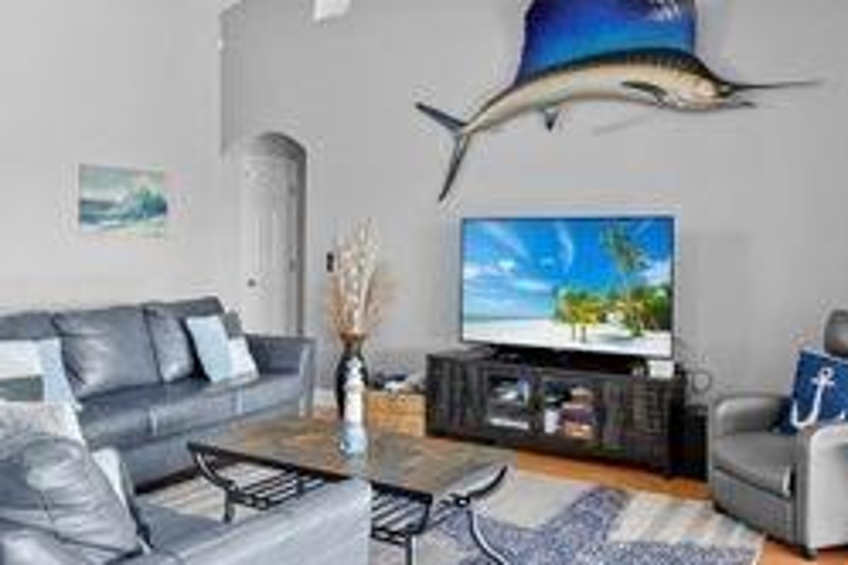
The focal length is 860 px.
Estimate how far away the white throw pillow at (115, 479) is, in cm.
224.1
